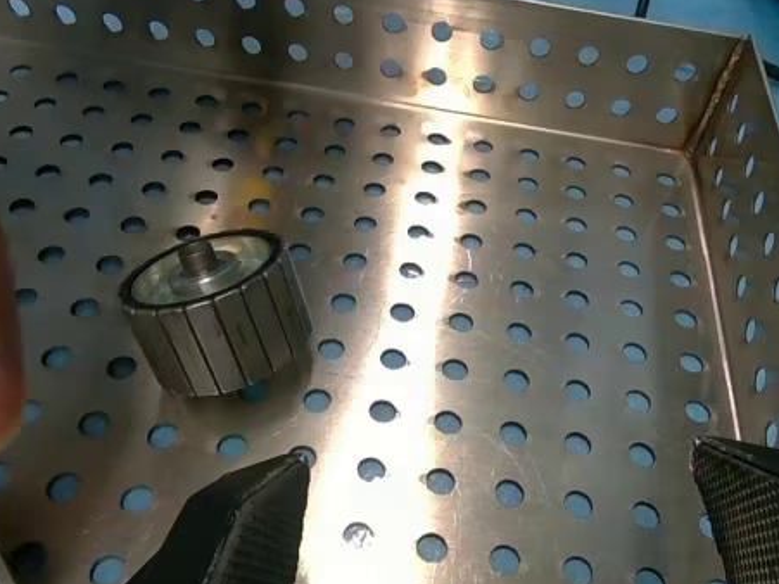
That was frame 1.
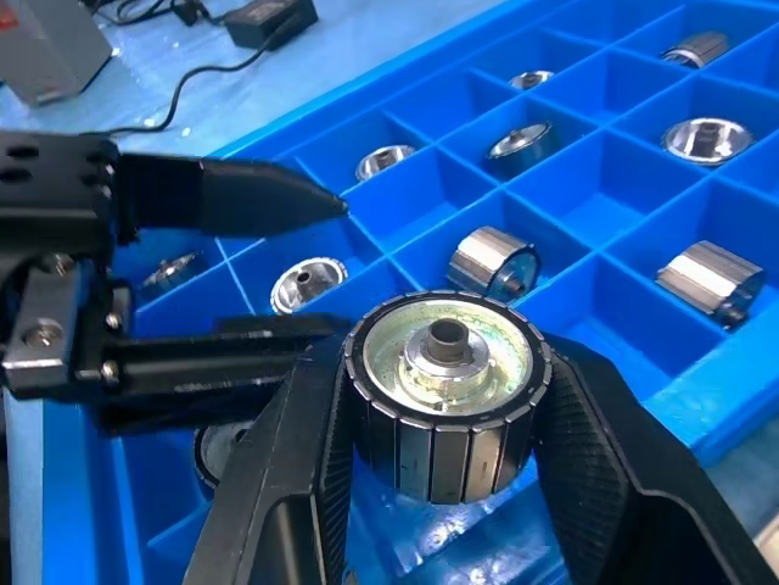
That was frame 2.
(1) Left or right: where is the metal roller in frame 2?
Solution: Right
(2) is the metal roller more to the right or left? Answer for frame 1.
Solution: Left
